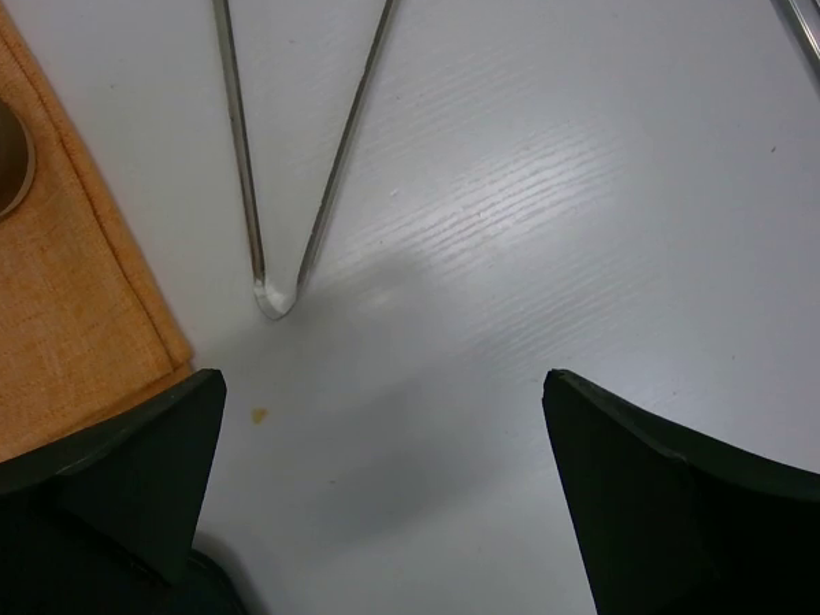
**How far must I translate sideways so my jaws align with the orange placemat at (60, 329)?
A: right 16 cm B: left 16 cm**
B

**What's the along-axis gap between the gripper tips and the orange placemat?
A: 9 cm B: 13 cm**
A

